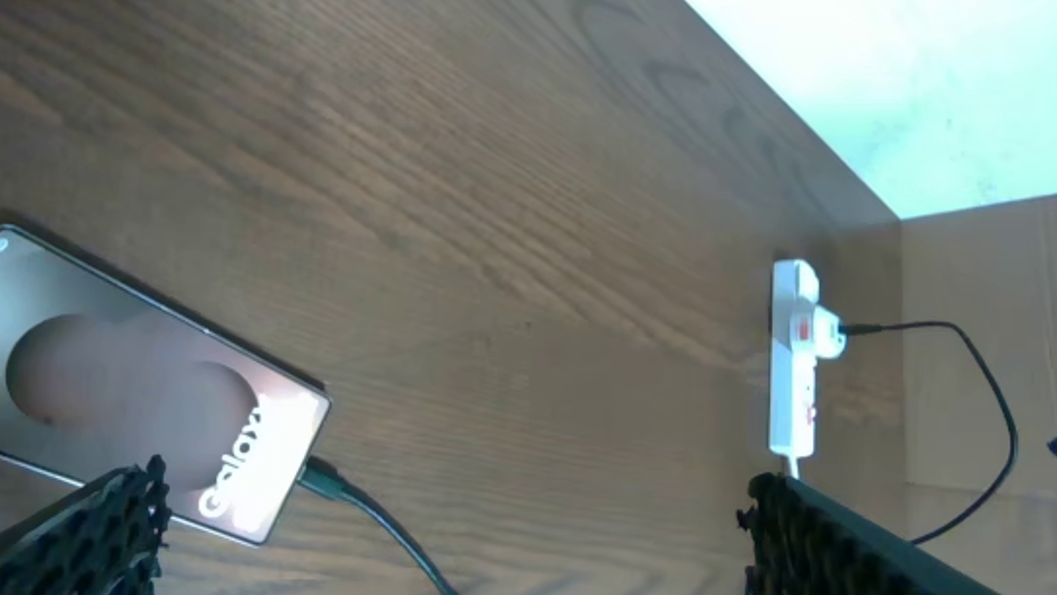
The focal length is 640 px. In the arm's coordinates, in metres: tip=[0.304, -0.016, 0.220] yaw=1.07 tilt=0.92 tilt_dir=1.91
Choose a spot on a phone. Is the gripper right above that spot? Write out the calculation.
Phone: at (57, 369)
Where the gripper would land: (111, 433)
Offset right in the picture ≈ -0.022 m
Offset up in the picture ≈ 0.025 m
Picture right, in the arm's axes = (cos(yaw), sin(yaw)) = (cos(1.07), sin(1.07)) = (0.480, 0.877)
Picture up, in the arm's axes = (-sin(yaw), cos(yaw)) = (-0.877, 0.480)
Move = offset right × picture right + offset up × picture up = -0.022 × (0.480, 0.877) + 0.025 × (-0.877, 0.480) = (-0.032, -0.007) m
Target = tip + move = (0.304, -0.016) + (-0.032, -0.007) = (0.272, -0.023) m
Distance to move = √((-0.032)² + (-0.007)²) = 0.033 m
Lined up (within 0.02 m)? 0.033 ≥ 0.02, so no
